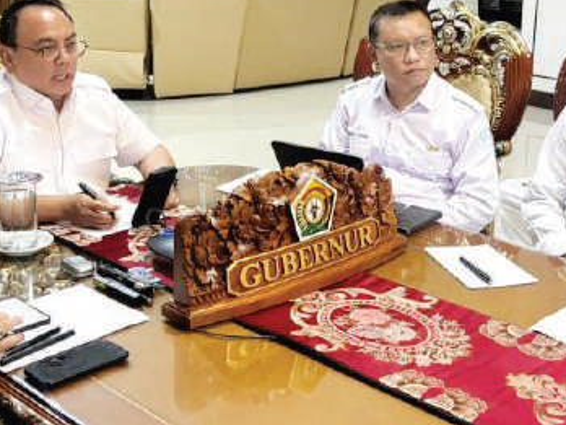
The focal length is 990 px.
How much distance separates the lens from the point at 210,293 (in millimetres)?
1709

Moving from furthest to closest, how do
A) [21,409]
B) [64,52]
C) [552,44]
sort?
[552,44]
[64,52]
[21,409]

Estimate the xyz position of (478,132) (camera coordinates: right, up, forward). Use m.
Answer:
(0.52, 0.21, 2.68)

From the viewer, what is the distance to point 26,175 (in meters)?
2.15

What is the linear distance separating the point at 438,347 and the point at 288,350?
243mm

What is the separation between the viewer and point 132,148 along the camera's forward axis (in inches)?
113

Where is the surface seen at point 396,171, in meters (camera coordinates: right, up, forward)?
(0.31, 0.11, 2.79)

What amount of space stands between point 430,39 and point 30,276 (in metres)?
1.31

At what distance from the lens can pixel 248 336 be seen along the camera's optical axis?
167 cm

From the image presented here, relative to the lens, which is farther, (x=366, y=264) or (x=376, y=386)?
(x=366, y=264)

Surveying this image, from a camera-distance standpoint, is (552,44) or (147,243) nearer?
(147,243)

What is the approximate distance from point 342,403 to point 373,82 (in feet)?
5.32

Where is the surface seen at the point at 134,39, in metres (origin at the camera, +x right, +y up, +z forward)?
(-1.06, 1.23, 7.02)

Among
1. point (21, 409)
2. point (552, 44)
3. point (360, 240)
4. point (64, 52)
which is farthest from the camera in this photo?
point (552, 44)

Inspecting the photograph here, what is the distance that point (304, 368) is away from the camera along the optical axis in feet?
5.11

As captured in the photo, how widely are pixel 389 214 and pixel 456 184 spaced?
70cm

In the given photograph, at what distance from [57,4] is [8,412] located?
1377 mm

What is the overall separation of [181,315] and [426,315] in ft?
1.42

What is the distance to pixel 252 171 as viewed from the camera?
8.99 feet

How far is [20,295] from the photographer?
184cm

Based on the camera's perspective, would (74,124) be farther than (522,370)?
Yes

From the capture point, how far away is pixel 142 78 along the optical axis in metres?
7.16

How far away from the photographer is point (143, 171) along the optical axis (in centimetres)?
288
